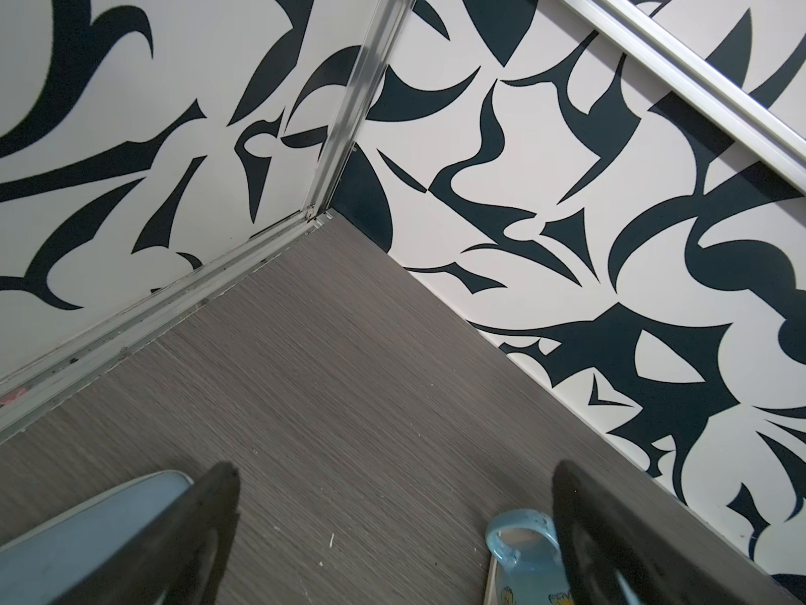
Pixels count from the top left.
The blue mug at pixel (532, 581) never gets reached by a sideways scan starting at the image centre if the scan goes which way, left or right? left
Which half of the picture (right or left) would you mask so that the blue mug at pixel (532, 581) stays visible? left
